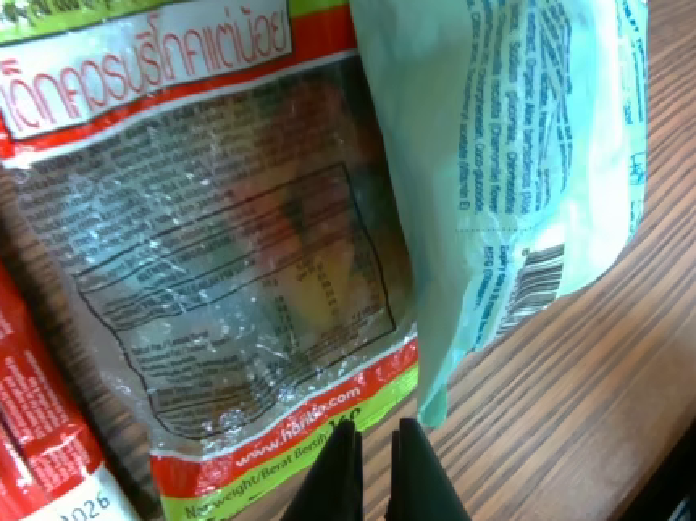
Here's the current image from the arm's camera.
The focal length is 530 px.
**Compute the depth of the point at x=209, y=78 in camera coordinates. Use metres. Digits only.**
0.092

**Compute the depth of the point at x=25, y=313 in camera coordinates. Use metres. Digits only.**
0.096

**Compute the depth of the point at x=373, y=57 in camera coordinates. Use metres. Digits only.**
0.096

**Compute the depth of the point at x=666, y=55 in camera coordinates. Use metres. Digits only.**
0.203

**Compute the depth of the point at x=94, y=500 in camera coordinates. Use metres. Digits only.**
0.107

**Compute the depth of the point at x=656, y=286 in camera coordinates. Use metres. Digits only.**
0.243

